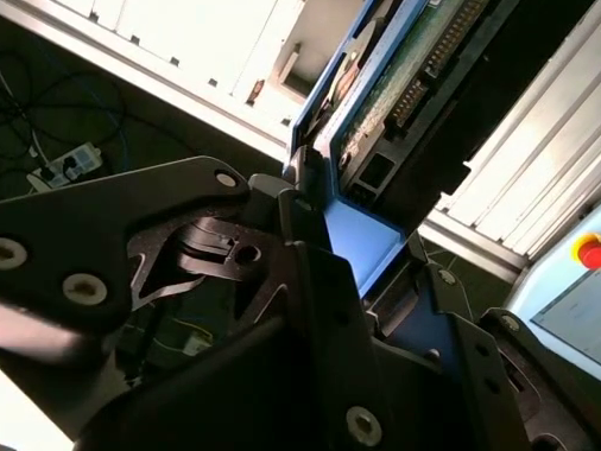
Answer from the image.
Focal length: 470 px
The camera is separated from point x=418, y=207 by 12.8 centimeters.
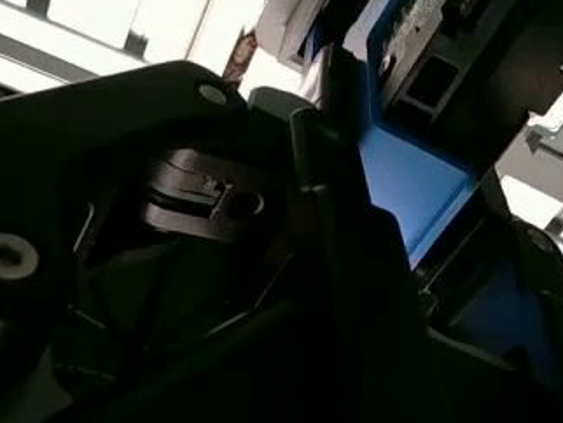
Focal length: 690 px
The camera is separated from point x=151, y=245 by 10.6 centimeters.
